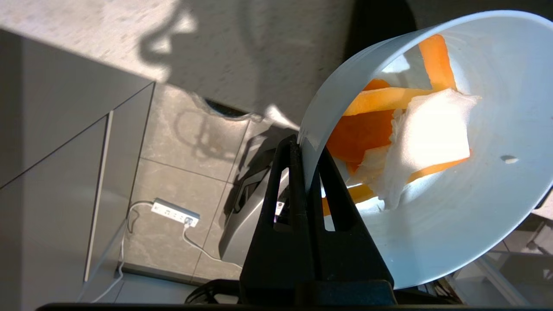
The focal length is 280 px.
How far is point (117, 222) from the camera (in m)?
1.045
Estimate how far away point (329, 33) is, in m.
0.223
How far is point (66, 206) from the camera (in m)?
0.551
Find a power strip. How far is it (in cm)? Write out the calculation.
Position in the image: (164, 207)
Edges: (153, 204), (198, 221)
Size in pixels = sqrt((198 - 153)**2 + (221 - 204)**2) = 48 px
Physical size ~ 21.2 cm
Depth = focal length * physical size / size in pixels = 280 * 21.2 / 48 = 123.7 cm
